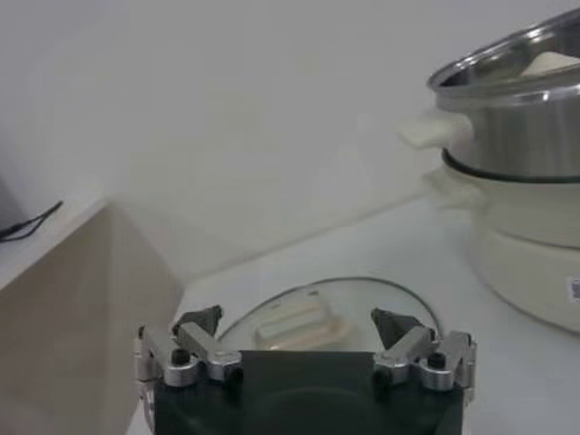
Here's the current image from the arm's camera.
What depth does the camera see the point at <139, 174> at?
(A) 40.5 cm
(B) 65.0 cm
(B) 65.0 cm
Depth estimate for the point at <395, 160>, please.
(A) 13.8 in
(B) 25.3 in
(B) 25.3 in
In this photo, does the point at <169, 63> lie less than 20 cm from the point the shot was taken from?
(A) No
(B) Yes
(A) No
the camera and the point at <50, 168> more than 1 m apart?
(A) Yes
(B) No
(B) No
